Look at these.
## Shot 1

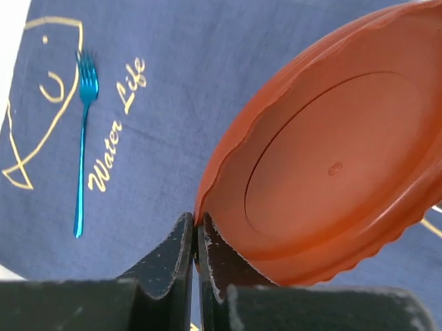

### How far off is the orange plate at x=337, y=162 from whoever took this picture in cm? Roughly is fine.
17

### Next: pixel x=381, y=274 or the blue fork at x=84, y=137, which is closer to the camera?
pixel x=381, y=274

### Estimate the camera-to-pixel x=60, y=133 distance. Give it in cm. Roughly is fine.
37

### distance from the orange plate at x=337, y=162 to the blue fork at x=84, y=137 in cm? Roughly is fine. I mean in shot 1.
29

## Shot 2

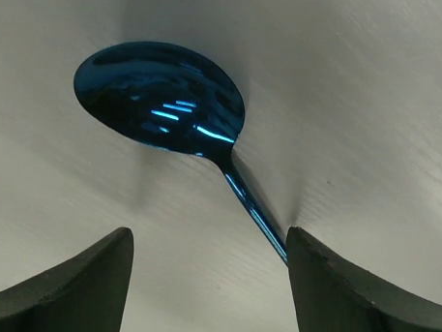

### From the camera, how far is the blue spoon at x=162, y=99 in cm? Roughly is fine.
11

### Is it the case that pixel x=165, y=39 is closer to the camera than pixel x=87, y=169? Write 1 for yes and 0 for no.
1

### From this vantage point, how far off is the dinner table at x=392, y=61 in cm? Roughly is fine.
10

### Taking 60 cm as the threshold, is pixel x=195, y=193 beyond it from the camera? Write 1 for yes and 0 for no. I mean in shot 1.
0

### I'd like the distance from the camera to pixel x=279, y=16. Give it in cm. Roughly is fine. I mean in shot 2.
10

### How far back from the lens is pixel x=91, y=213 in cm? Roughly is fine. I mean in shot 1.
37

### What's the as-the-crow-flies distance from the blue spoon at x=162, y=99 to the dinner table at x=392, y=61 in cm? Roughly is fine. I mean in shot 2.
6

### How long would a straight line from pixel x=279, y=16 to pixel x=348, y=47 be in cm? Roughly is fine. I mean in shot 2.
2

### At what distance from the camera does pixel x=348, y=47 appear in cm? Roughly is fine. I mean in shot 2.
10

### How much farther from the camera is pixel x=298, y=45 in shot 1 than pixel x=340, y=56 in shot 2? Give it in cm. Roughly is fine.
21

